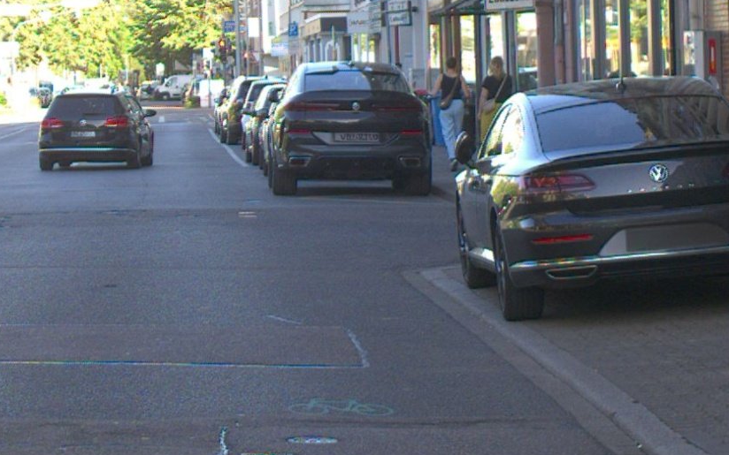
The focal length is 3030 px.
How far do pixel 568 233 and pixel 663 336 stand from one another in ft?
2.84

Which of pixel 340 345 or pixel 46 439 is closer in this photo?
pixel 46 439

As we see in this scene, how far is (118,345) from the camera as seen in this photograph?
57.1ft

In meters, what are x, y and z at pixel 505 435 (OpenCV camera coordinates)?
(0.62, 0.91, 13.53)

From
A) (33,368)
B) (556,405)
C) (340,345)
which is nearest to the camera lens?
(556,405)

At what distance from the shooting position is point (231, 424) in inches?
542

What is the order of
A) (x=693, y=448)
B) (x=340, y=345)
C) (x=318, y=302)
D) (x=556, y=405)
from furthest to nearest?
(x=318, y=302) → (x=340, y=345) → (x=556, y=405) → (x=693, y=448)

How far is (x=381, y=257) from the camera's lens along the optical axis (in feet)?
83.5

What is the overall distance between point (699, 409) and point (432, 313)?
6.22 metres

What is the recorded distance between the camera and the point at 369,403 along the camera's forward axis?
14.9 meters

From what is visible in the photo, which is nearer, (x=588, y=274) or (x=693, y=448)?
(x=693, y=448)

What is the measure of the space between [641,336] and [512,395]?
9.32 feet

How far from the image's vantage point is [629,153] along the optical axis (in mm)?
18110

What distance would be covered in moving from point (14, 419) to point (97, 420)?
39cm

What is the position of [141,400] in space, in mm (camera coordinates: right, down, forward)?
(-1070, 829, 14609)

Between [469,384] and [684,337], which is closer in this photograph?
[469,384]

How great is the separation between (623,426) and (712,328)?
161 inches

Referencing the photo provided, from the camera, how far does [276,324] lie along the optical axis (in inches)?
747

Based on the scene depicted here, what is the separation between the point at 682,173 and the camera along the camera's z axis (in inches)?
708

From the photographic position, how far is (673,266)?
1792 centimetres

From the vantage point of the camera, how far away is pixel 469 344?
1809cm

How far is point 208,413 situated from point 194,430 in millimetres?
562

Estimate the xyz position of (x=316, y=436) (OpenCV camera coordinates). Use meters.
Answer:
(-0.21, 0.91, 13.33)
